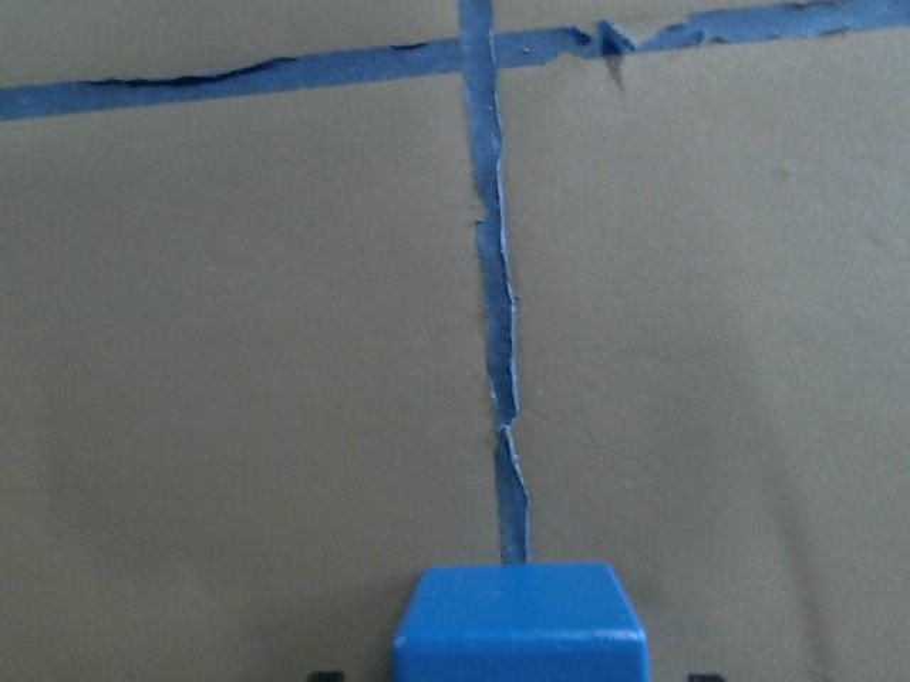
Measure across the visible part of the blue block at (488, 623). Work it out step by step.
Actual size ≈ 4.9 cm
Edges: (401, 623), (639, 623)
Size in pixels = 639 - 401 = 238 px
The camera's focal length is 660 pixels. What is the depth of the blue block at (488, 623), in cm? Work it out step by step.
Depth = focal length × actual size / size in pixels = 660 × 4.9 / 238 = 13.6 cm
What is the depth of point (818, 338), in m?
0.18
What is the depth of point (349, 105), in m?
0.19
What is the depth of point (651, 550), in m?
0.18
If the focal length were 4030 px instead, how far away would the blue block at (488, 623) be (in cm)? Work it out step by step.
Depth = focal length × actual size / size in pixels = 4030 × 4.9 / 238 = 83.0 cm
